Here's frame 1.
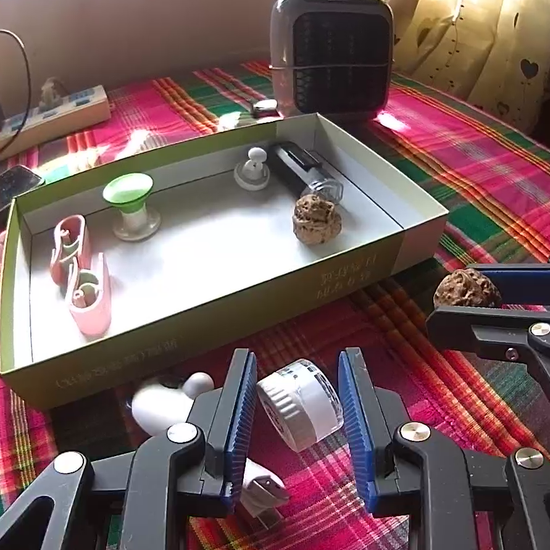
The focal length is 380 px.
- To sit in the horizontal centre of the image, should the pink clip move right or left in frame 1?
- right
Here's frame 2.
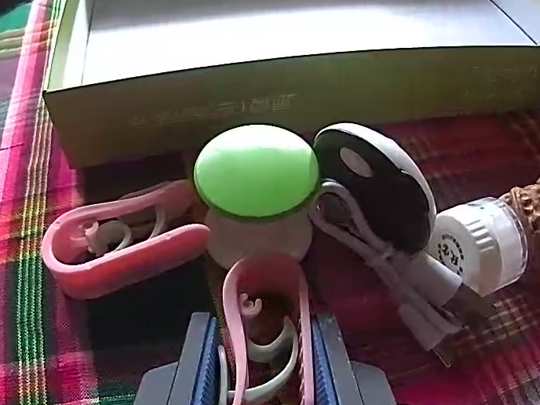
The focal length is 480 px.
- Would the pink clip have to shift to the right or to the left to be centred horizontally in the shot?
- right
